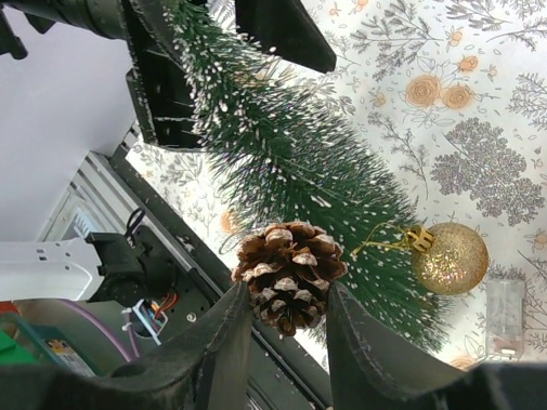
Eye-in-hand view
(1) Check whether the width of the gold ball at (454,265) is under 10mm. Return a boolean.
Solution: False
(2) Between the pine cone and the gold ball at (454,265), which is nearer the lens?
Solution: The pine cone.
